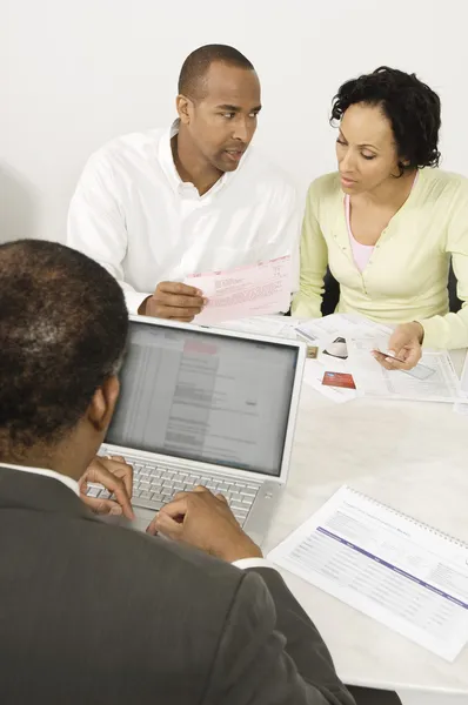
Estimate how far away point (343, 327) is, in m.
1.756
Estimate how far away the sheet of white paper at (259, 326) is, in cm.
174.0
